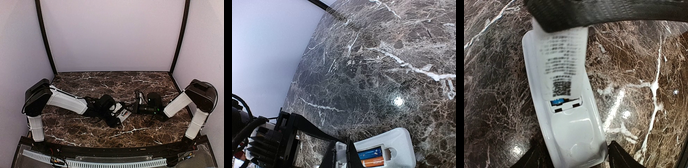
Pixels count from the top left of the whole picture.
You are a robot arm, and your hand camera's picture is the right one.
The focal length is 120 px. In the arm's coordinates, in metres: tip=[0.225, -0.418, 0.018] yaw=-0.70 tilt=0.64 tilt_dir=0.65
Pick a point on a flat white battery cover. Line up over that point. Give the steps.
Flat white battery cover: pixel (562, 59)
Spot straight below the gripper: (575, 148)
Offset right in the image: about -0.015 m
Offset up in the image: about 0.055 m
Image right, in the arm's axes = (cos(yaw), sin(yaw)) = (cos(-0.70), sin(-0.70)) = (0.765, -0.644)
Image up, in the arm's axes = (-sin(yaw), cos(yaw)) = (0.644, 0.765)
Move = offset right * image right + offset up * image up = -0.015 * (0.765, -0.644) + 0.055 * (0.644, 0.765) = (0.024, 0.052) m
Target = tip + move = (0.225, -0.418) + (0.024, 0.052) = (0.249, -0.366) m
Length of the move = sqrt(0.024^2 + 0.052^2) = 0.057 m
Lined up before moving (within 0.02 m)? 0.057 >= 0.02, so no
